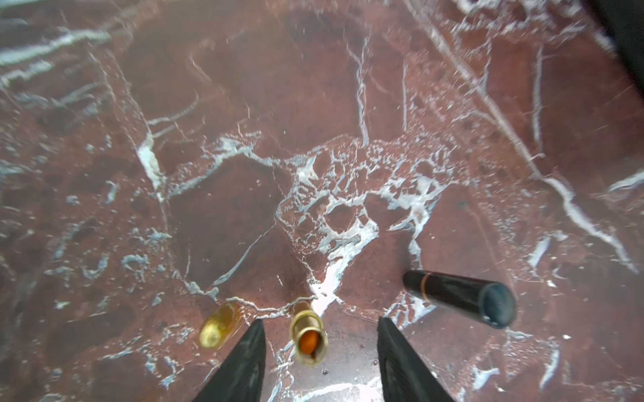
> what in-plane offset gets the end effector aligned with the gold lipstick tube at (308, 339) in the wrist cam view
Left 0.007 m, down 0.026 m
> How far ahead, along the approach direction, is the black lipstick at (460, 299) from the gripper fingers?
0.022 m
> Which way should I jog the tool to line it up with the black lipstick at (460, 299), left or right?
Right
